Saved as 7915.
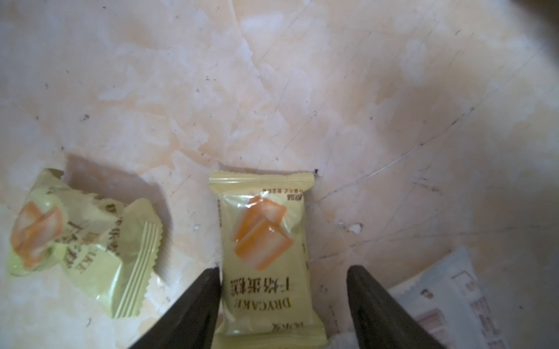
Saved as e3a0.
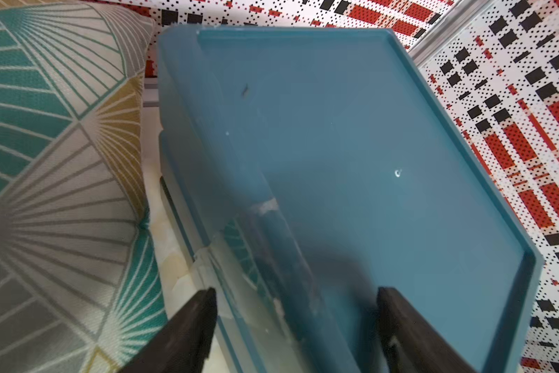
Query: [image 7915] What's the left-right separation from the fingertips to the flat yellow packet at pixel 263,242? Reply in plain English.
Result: Looks like 9 millimetres to the left.
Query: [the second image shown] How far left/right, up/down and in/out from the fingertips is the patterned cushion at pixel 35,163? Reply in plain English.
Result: 140 millimetres to the left, 33 millimetres up and 52 millimetres forward.
